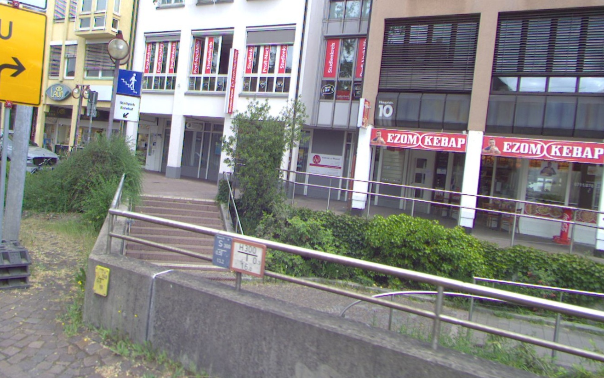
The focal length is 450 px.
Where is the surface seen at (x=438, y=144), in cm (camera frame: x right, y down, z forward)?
(414, -133, 1443)

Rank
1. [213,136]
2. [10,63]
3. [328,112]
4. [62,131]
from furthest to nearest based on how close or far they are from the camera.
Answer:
1. [62,131]
2. [213,136]
3. [328,112]
4. [10,63]

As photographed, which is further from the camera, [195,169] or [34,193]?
[195,169]

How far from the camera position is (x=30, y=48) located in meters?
4.11

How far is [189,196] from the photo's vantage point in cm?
1546

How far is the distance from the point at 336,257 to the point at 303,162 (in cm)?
994

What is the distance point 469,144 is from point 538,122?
181 cm

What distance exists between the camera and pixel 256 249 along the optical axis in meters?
12.1

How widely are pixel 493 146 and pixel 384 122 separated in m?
3.26

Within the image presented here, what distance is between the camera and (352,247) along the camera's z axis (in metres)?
13.0

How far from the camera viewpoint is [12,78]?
4.05 meters

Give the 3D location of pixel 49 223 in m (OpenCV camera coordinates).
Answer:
(-4.02, 0.54, 6.84)

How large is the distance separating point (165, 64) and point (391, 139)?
607 inches

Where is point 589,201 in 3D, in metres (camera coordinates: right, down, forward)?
(12.49, 0.49, 21.50)

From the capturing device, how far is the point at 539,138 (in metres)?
14.5

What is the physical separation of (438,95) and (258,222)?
671cm

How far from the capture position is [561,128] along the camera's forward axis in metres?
13.2

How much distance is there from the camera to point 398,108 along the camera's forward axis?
14.9 metres

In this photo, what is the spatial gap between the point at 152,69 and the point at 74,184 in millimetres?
18020

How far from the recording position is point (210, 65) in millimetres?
21159

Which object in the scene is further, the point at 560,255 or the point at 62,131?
the point at 62,131

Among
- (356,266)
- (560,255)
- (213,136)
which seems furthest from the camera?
(213,136)

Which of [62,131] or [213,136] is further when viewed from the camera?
[62,131]
